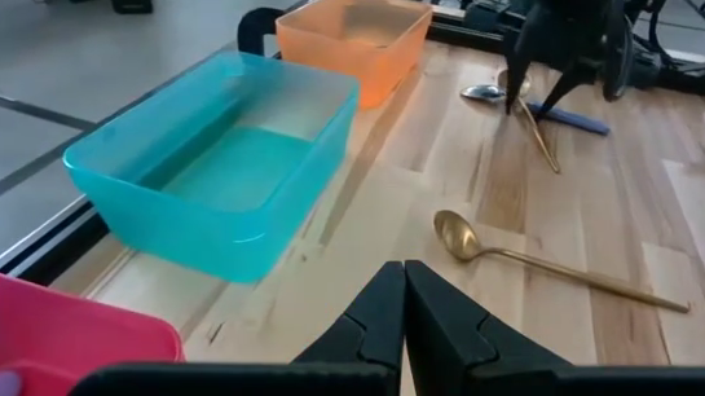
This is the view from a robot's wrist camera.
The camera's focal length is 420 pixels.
In terms of distance to the camera, which is greater: the point at (208, 161) or the point at (126, 175)?
the point at (208, 161)

Tell me the distance from the camera to the point at (355, 25).
58.0 centimeters

Tell me if the point at (687, 64) is nearer to the camera than 100 centimeters. Yes or no?
yes

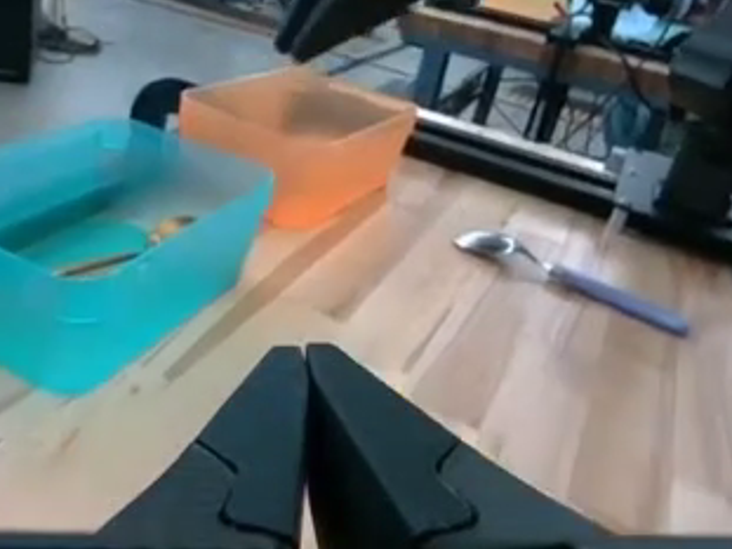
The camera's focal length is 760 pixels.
In terms of distance to the camera, which is greater: the point at (154, 24) or the point at (431, 307)?
the point at (154, 24)

Tell me the distance from the camera to the point at (340, 180).
55.6 centimeters

Tell me if the point at (688, 269) is nearer to the camera than 130 centimeters. Yes or no?
yes

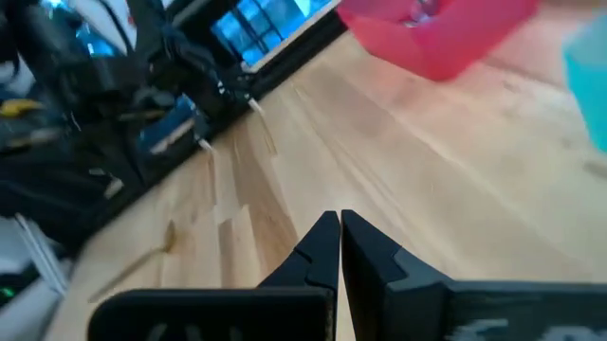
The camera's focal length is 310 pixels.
In terms of distance to the camera, which is greater: the point at (193, 63) or the point at (227, 206)?
the point at (193, 63)

Tell me the distance from the camera to the point at (404, 226).
21.7 centimeters

Tell me if the point at (284, 84) is nearer to the camera than 100 centimeters. Yes or no?
yes

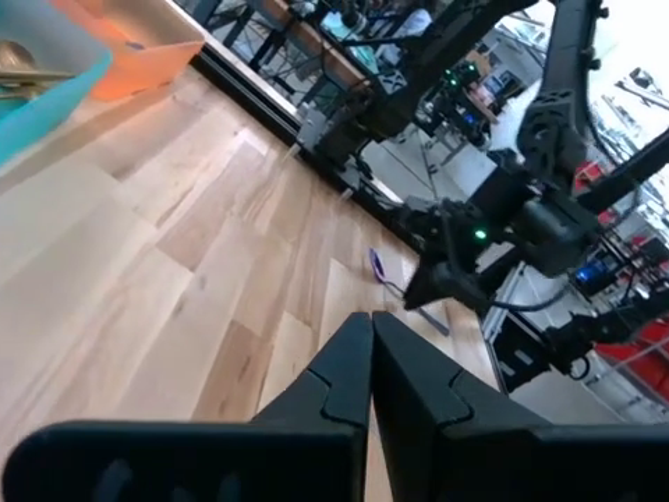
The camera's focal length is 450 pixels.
In terms of distance to the camera, which is greater: the point at (593, 49) or the point at (213, 78)?
the point at (213, 78)

Tell me the distance from the camera to the point at (560, 78).
48.6 centimeters

Tell me if the point at (468, 260) is nearer to the camera than 100 centimeters. Yes or no?
yes

